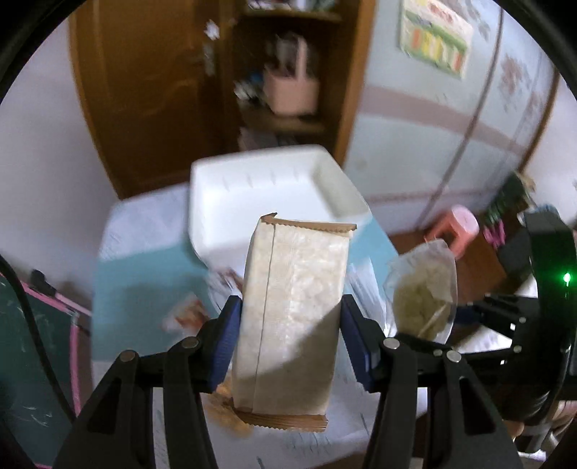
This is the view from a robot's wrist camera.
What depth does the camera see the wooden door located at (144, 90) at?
I'd say 78.2 centimetres.
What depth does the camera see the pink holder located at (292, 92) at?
I'd say 65.2 centimetres.
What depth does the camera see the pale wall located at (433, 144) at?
I'd say 78.4 centimetres.
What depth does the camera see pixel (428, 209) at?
I'd say 121.0 centimetres.
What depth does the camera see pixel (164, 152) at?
I'd say 113.4 centimetres.
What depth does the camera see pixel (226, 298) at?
I'd say 35.9 centimetres.
